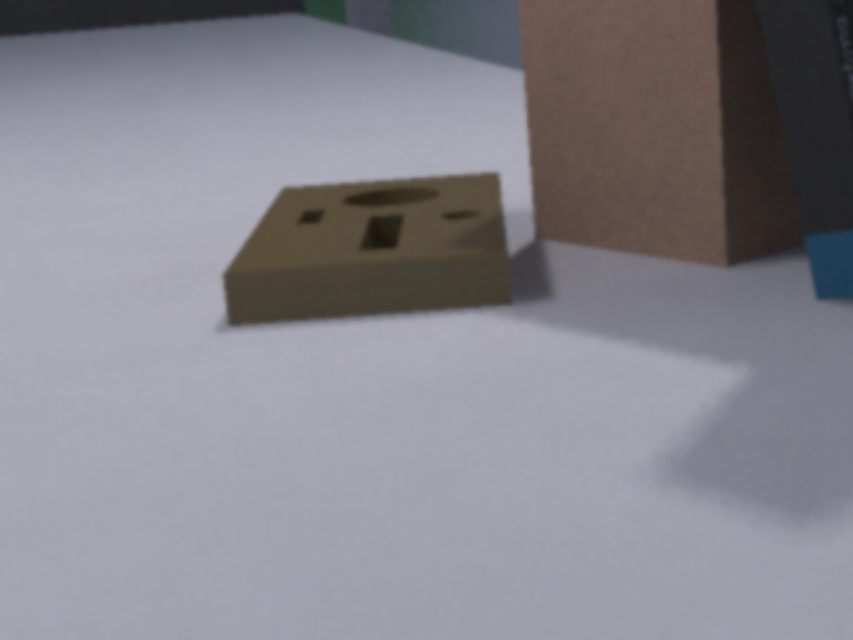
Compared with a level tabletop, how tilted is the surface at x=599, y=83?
roughly 90°
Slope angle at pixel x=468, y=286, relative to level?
roughly 90°
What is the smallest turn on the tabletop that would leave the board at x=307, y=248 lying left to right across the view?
roughly 88°
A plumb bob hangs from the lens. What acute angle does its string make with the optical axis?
roughly 76°
